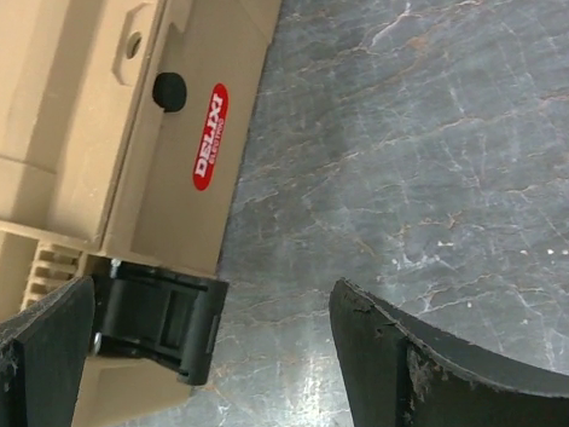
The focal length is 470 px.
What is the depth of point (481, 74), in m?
0.32
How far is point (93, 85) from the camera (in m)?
0.23
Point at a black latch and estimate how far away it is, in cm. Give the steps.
Pixel: (158, 316)
Opposite edges: (143, 356), (163, 270)
Size in pixels = √((163 − 143)² + (356 − 270)²) = 88 px
True size ≈ 3.9 cm
Depth = focal length × true size ÷ size in pixels = 470 × 3.9 ÷ 88 = 20.8 cm
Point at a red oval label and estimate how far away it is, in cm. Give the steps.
Pixel: (220, 98)
Opposite edges: (198, 188), (224, 86)
Size in pixels = √((224 − 198)² + (188 − 86)²) = 105 px
True size ≈ 7.5 cm
Depth = focal length × true size ÷ size in pixels = 470 × 7.5 ÷ 105 = 33.6 cm
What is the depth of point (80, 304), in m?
0.14
